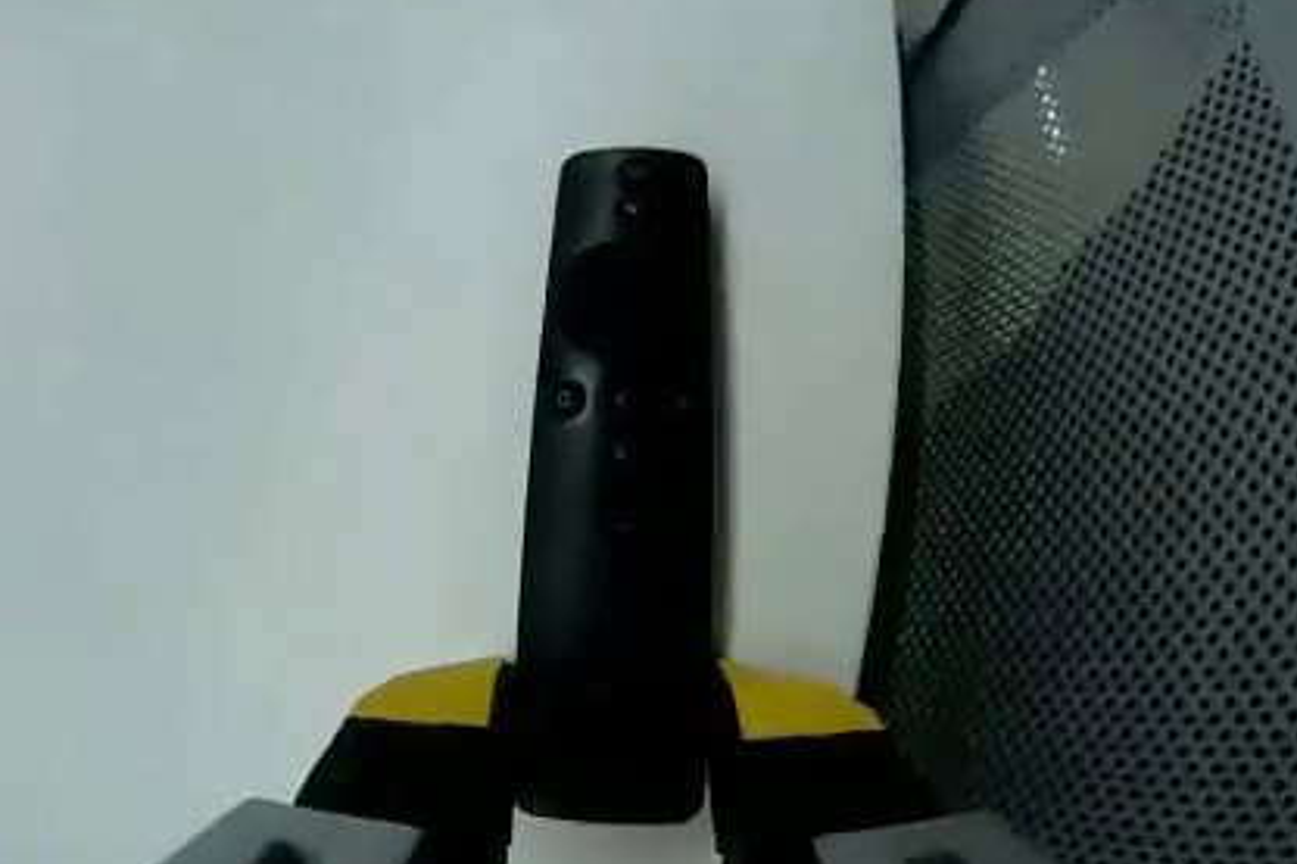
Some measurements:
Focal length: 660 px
Query: Is the long black remote control more than 2.6 in in width?
Result: no
